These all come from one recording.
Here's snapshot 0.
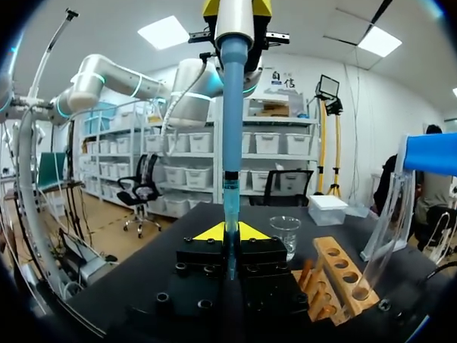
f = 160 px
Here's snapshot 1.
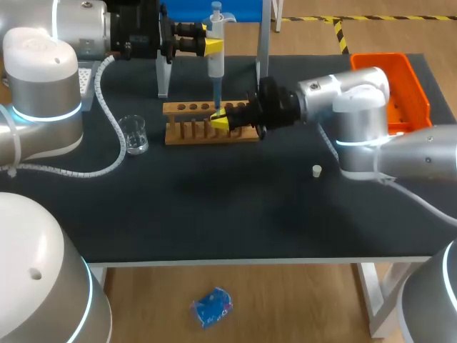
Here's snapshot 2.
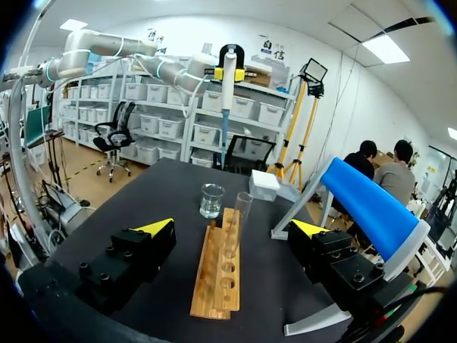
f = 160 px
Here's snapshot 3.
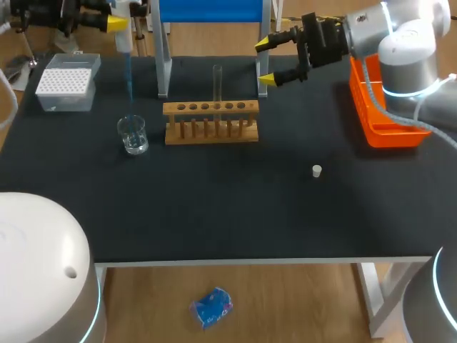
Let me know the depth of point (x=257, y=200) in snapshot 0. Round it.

About 1.6 metres

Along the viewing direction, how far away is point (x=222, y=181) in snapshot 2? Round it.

About 0.7 metres

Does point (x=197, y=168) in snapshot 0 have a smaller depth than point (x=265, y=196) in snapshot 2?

No

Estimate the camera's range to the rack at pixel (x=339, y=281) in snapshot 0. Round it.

About 0.1 metres

